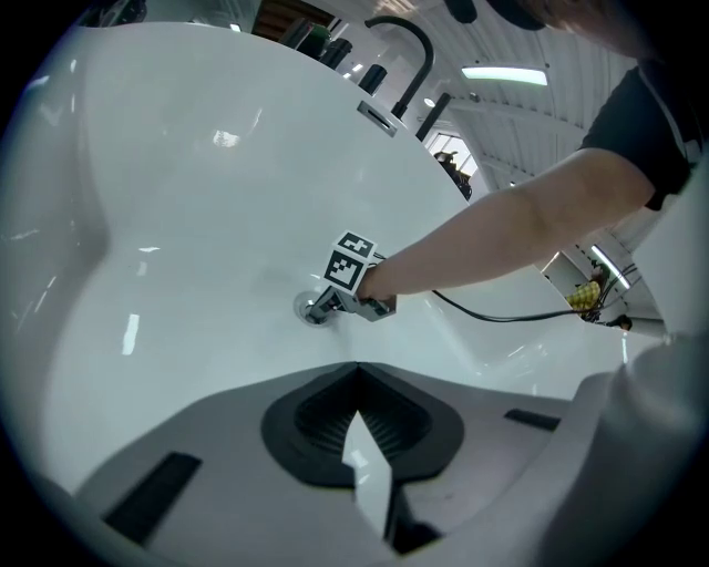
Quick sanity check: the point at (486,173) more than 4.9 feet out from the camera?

Yep

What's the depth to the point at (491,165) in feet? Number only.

9.7

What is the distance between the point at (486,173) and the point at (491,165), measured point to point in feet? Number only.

2.0

